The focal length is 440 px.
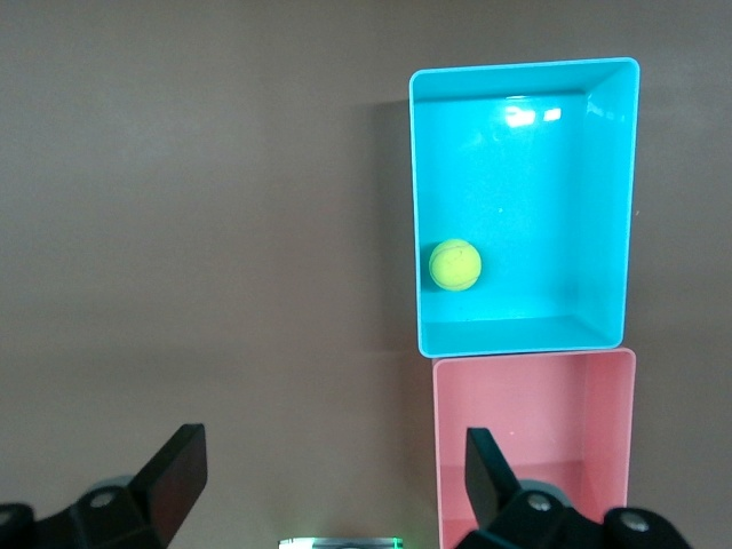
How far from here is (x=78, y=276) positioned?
0.62 m

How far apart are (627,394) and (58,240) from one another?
777mm

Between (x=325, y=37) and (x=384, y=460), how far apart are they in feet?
1.95

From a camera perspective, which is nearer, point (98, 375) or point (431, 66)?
point (431, 66)

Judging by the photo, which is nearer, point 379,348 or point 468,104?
point 468,104

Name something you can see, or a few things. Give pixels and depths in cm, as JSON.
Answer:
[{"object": "blue bin", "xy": [538, 173], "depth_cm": 57.9}, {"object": "tennis ball", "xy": [455, 264], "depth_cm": 54.4}]

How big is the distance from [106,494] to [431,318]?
1.760 feet

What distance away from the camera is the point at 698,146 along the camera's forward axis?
0.57 metres

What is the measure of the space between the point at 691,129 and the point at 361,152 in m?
0.43

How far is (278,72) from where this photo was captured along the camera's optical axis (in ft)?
1.84

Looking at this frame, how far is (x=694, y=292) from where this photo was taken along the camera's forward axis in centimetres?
60.6

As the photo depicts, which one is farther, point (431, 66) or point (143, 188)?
point (143, 188)

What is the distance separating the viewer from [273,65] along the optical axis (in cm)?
56.1

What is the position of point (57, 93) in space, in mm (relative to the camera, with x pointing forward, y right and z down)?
(572, -406, -239)

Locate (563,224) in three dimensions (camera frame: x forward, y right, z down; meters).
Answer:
(0.591, 0.261, -0.069)

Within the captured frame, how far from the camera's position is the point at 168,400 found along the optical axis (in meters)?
0.65

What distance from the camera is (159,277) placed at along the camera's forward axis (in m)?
0.62

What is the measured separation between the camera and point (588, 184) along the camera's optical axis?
56.2 cm
